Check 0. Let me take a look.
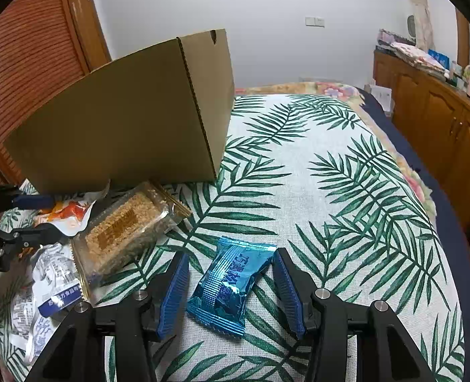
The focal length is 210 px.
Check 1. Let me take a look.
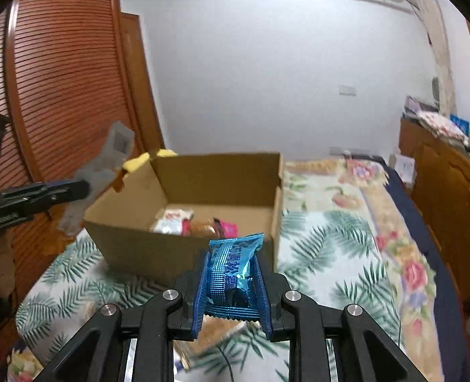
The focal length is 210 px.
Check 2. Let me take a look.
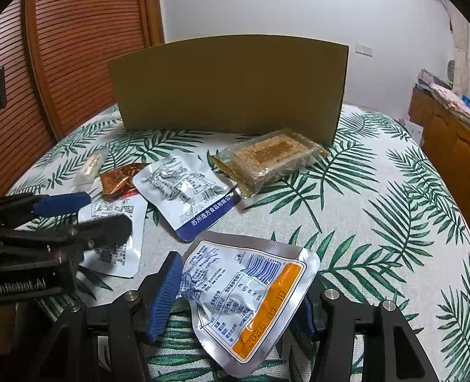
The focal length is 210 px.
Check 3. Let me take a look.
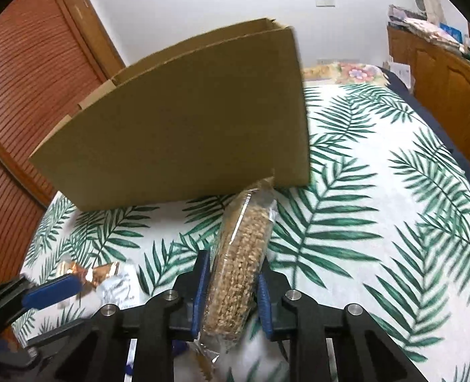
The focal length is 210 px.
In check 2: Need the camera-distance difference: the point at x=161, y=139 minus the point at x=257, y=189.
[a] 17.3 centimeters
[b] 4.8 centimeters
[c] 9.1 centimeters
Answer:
c
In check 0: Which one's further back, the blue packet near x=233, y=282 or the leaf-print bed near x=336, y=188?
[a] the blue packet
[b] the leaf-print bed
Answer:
b
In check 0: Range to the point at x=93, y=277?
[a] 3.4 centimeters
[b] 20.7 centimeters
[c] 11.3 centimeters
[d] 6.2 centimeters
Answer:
c
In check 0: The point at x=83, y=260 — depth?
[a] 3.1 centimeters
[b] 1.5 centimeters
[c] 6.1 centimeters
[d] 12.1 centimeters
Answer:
d
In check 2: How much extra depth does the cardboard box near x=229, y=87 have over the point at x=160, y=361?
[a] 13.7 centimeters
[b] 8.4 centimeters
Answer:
a
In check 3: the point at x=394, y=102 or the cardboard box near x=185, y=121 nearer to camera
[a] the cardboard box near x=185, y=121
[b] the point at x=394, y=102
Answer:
a
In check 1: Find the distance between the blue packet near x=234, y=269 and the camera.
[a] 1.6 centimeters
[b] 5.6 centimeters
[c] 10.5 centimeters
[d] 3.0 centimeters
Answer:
c
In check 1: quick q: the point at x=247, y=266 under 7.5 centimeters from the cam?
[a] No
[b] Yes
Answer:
a
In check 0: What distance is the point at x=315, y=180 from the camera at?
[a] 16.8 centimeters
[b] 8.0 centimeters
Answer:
a
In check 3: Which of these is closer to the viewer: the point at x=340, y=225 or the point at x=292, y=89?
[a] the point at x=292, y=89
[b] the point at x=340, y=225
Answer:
a
